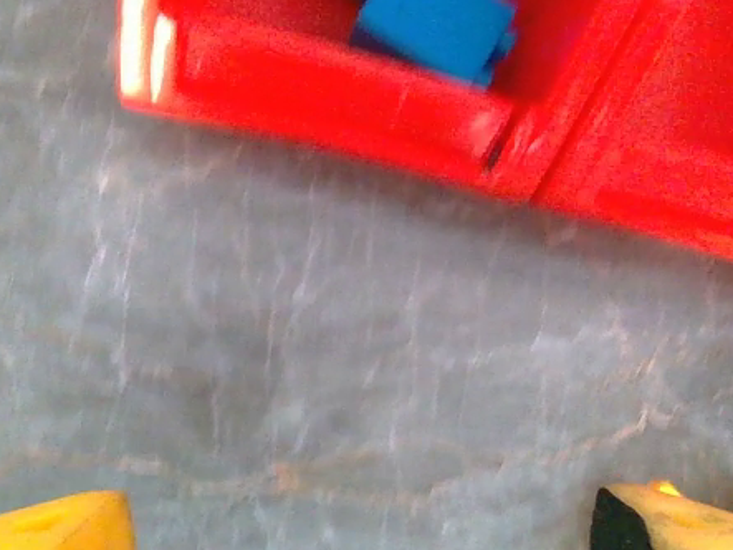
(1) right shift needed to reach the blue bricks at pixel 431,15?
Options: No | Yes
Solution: Yes
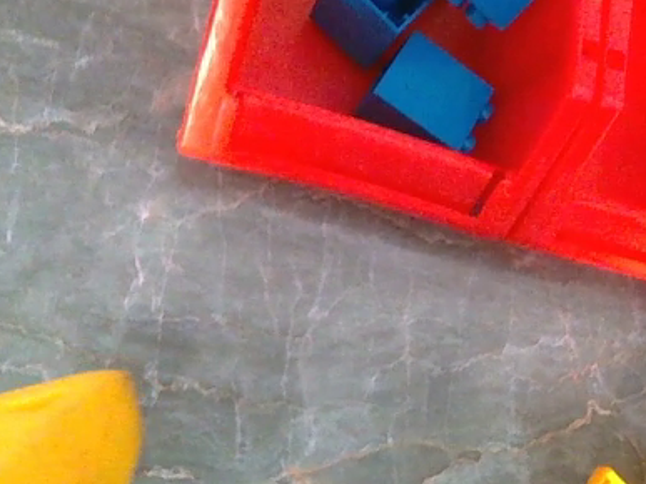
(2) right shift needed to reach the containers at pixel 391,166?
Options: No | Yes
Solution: No
